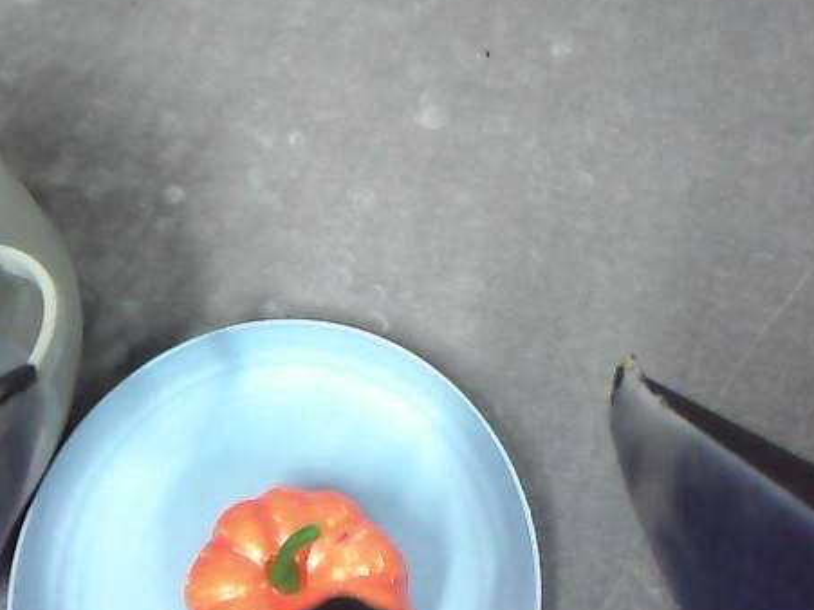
does the plate at x=154, y=522 fall within 0.1 metres of gripper tips
True or false?
=> false
